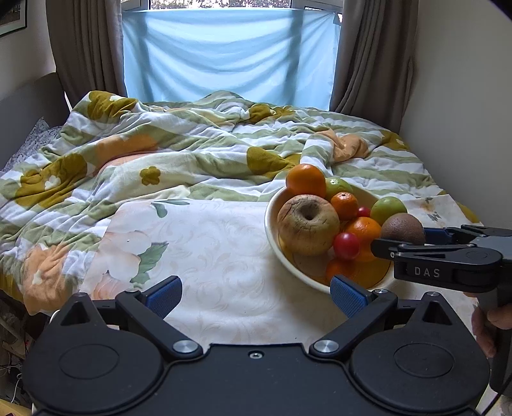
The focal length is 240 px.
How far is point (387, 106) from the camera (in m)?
1.151
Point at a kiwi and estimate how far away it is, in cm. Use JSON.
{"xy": [400, 227], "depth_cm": 20.0}
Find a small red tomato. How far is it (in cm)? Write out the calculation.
Pixel: (345, 244)
Endpoints: (346, 232), (346, 260)
Span in pixels = 260 - 232 = 28 px
Actual span: about 2.9 cm
Distance = focal length * actual span / span in pixels = 240 * 2.9 / 28 = 24.9 cm
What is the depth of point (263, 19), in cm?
96.4
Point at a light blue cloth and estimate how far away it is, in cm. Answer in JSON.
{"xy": [267, 55], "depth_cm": 113.0}
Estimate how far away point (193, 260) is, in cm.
27.6
